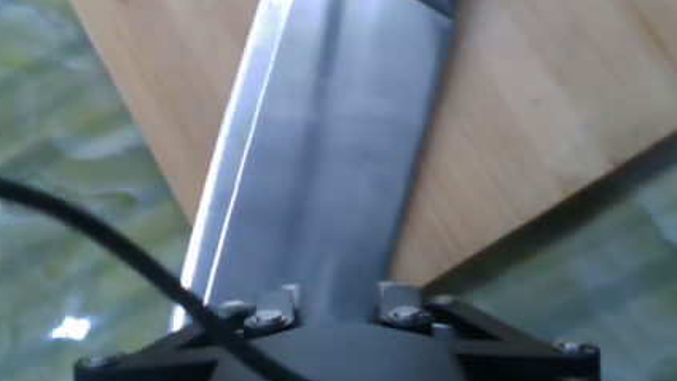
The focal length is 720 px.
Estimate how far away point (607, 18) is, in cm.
28.8
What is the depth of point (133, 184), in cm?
32.7
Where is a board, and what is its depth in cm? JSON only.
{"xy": [612, 39], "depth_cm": 28.6}
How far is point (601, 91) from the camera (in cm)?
28.4
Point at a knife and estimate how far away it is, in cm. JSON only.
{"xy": [301, 208], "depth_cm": 29.2}
